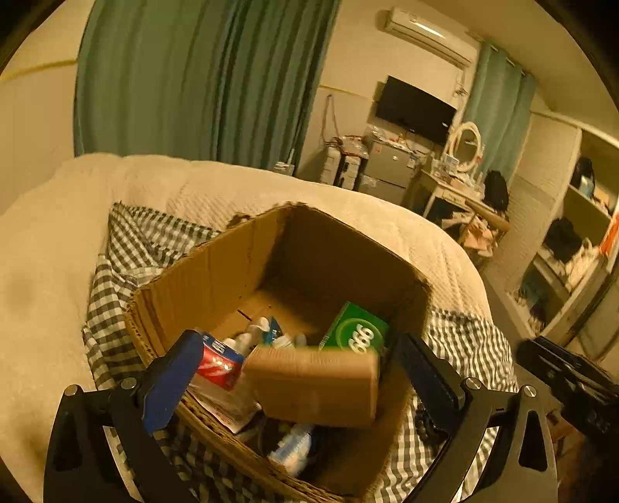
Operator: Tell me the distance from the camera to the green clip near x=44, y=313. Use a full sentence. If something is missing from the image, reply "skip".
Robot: skip
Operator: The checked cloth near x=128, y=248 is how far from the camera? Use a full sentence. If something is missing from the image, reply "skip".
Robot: The distance between the camera and the checked cloth near x=128, y=248 comes out to 33.3 centimeters.
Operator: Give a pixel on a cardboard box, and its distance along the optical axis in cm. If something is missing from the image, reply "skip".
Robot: x=217, y=271, 25.4 centimeters
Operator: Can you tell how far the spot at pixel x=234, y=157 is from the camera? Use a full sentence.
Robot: The spot at pixel x=234, y=157 sits 218.5 centimeters from the camera.
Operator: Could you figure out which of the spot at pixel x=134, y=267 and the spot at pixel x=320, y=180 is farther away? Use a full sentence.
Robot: Of the spot at pixel x=134, y=267 and the spot at pixel x=320, y=180, the more remote from the camera is the spot at pixel x=320, y=180.
